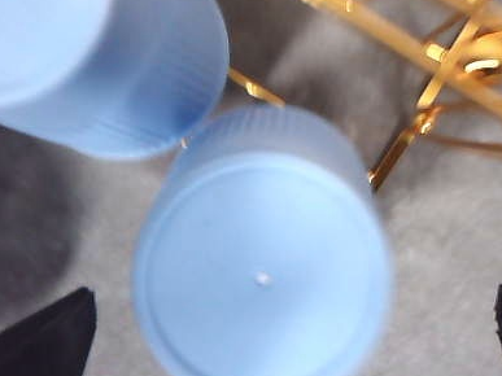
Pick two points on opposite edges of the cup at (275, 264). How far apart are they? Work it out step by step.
Physical span ≈ 5.5 cm
Endpoints: (153, 205), (384, 317)
Span in pixels = √((384 − 153)² + (317 − 205)²) = 257 px
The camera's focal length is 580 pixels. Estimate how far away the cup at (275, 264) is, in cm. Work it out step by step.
Distance = focal length × physical span ÷ span in pixels = 580 × 5.5 ÷ 257 = 12.4 cm
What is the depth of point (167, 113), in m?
0.19
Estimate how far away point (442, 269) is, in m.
0.27
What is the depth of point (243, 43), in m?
0.26
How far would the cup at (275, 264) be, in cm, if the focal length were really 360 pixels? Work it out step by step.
Distance = focal length × physical span ÷ span in pixels = 360 × 5.5 ÷ 257 = 7.7 cm
